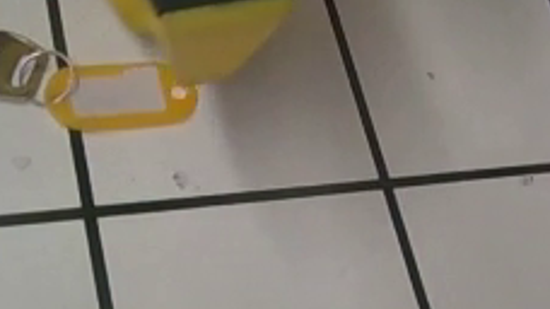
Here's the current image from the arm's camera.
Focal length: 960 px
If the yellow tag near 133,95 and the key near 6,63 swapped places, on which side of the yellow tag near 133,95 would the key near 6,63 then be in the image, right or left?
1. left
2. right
2
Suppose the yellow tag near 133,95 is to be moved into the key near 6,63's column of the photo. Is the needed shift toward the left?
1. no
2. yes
2
